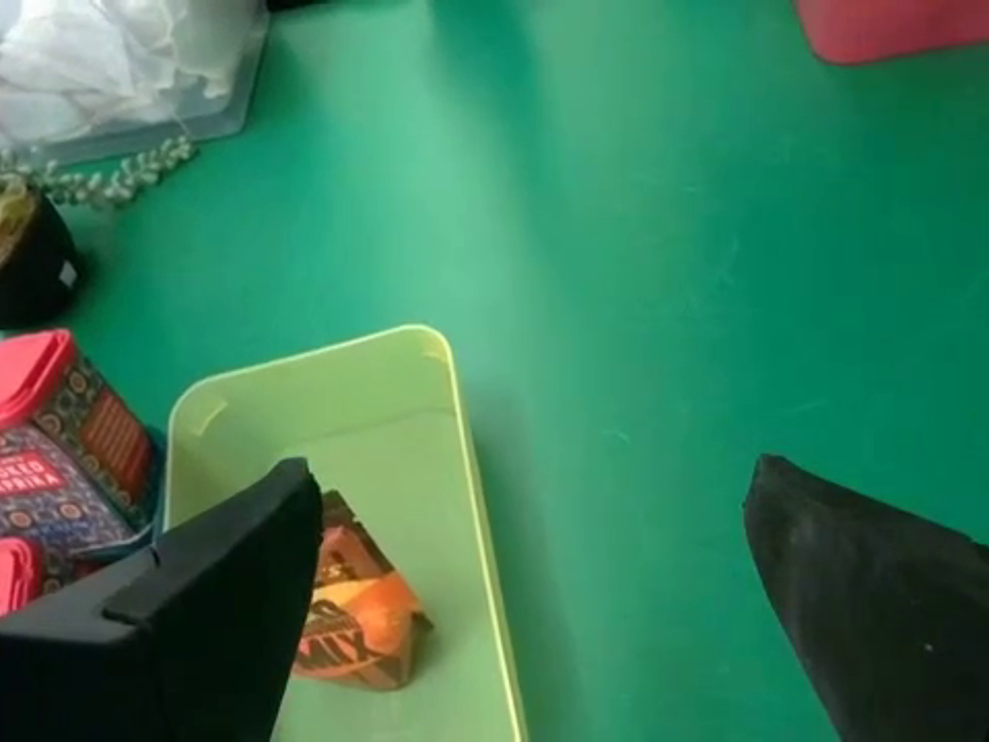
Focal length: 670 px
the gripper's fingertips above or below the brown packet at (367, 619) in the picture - Above
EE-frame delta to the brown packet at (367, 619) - Left by 1.8 inches / down by 4.1 inches / forward by 3.7 inches
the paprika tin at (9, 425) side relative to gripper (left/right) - Left
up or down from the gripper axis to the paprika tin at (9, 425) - Down
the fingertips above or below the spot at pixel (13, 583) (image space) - Above
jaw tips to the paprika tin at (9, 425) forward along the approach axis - 4.4 inches
